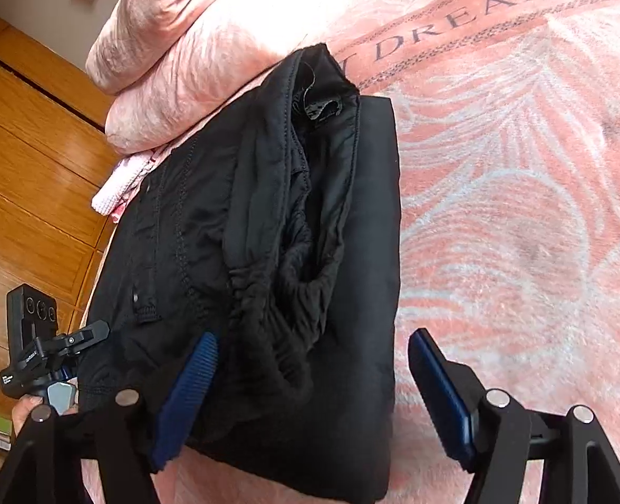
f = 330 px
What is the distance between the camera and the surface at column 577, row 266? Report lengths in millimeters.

98

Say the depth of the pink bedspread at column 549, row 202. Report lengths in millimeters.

116

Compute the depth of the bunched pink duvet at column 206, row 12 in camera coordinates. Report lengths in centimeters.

43.7

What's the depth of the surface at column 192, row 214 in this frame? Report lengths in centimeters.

14.6

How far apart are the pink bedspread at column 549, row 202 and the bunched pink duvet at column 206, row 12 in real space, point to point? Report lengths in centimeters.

59.2

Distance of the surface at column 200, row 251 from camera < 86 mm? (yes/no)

No

